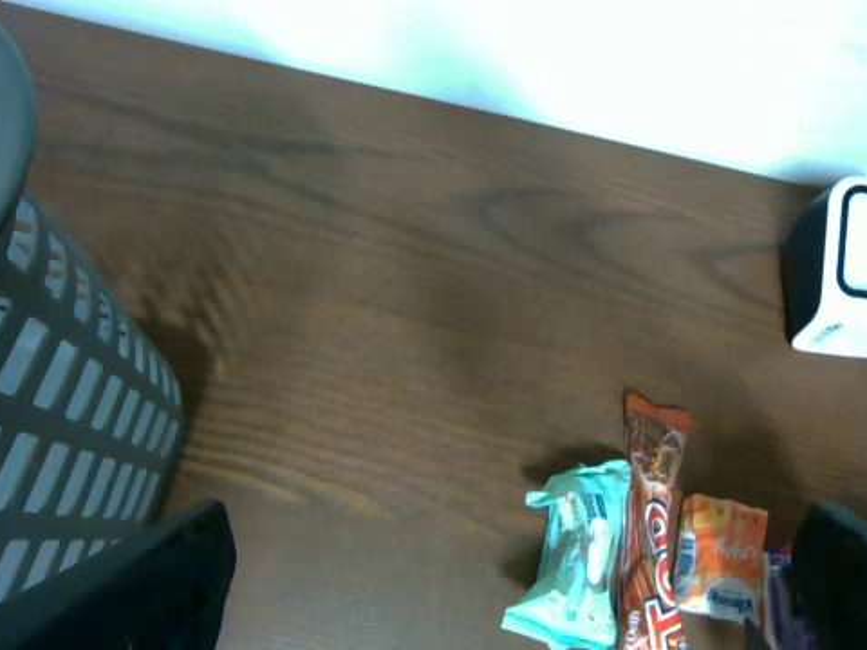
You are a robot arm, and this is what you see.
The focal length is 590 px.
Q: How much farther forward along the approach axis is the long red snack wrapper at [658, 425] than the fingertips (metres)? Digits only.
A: 0.289
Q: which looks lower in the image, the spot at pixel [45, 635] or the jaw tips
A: The spot at pixel [45, 635].
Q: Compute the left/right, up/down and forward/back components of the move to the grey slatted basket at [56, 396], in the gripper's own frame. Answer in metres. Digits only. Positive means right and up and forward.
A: [-0.178, -0.053, 0.121]
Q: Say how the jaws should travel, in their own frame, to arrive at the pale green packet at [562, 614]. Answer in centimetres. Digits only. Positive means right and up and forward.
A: [3.1, -23.7, 16.7]
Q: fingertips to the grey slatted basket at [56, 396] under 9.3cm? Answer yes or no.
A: No.
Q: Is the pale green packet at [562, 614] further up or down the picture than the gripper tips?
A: Down.
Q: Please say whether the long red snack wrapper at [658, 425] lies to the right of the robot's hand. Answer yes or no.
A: Yes.
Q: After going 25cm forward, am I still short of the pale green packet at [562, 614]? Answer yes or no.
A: No.
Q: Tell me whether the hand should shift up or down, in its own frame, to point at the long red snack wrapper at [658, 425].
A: down
